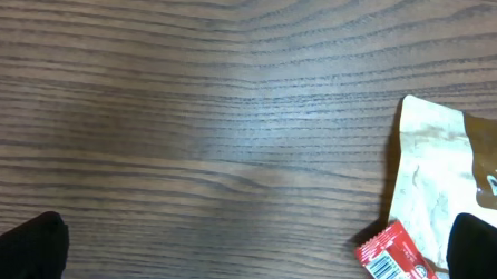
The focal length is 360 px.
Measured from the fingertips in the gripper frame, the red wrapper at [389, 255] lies 8.1 centimeters to the right, 10.0 centimeters down and 8.1 centimeters forward.
